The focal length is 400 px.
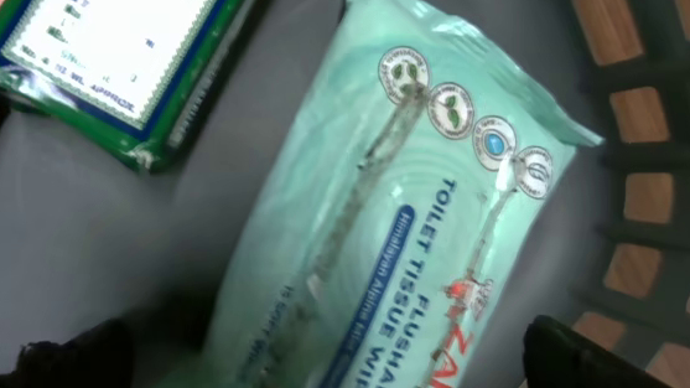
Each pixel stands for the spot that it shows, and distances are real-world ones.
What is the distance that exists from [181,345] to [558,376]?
0.286ft

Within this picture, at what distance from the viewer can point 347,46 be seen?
0.10 meters

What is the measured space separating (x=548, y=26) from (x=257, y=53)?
0.298 feet

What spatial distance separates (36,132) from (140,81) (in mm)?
36

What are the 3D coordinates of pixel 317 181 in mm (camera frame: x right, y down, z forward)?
(-6, -3, 89)

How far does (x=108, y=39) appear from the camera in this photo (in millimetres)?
66

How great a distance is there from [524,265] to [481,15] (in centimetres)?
8.4

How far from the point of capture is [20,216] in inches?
3.33

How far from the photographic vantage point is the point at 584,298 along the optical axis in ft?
0.45

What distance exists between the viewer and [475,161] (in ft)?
0.32

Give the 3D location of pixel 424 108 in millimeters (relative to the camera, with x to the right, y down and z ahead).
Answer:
(18, -19, 92)

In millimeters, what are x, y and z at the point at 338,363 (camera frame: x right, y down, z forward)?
(-1, 36, 84)

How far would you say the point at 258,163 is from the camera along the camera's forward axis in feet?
0.34

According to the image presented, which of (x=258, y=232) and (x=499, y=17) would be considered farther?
(x=499, y=17)

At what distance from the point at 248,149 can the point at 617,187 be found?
0.12 m

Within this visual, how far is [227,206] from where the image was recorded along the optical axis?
0.10 meters

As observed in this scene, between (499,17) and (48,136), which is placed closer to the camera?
(48,136)

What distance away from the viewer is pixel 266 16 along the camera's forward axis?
0.10m

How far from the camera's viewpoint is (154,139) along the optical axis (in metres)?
0.07

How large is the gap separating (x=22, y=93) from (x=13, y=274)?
0.149 feet

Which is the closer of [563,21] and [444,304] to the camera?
[444,304]
